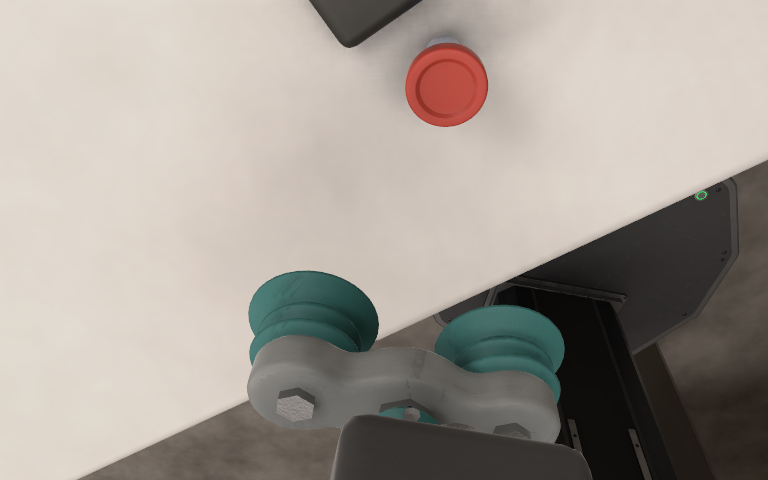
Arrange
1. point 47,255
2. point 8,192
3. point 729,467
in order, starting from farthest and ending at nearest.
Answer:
point 729,467, point 47,255, point 8,192

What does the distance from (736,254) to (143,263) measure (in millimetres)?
990

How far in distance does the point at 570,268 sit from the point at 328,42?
0.839 metres

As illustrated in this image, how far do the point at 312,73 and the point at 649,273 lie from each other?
2.961ft

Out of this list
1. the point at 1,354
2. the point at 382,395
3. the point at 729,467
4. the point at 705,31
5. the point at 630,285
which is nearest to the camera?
the point at 382,395

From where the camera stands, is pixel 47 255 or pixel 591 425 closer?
pixel 47 255

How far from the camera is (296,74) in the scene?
0.349 metres

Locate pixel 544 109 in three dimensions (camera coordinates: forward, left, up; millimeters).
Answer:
(354, -95, 77)

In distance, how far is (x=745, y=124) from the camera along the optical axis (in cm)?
35.2

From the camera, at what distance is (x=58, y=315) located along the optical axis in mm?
474

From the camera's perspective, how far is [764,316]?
4.740 ft

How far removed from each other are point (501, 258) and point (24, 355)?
1.319ft

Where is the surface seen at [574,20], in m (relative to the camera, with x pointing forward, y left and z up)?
(0.324, -0.103, 0.118)

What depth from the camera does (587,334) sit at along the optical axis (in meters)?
1.005

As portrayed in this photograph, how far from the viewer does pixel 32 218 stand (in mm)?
420

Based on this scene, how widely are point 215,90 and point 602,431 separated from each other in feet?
2.388

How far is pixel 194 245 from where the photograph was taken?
42.6 cm

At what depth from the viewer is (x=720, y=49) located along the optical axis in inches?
12.93

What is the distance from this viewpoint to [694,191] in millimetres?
382

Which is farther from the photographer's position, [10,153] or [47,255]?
[47,255]

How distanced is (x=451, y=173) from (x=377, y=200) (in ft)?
0.171

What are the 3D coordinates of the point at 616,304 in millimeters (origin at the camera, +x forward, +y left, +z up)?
(1093, -424, -118)

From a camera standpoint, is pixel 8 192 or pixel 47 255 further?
pixel 47 255
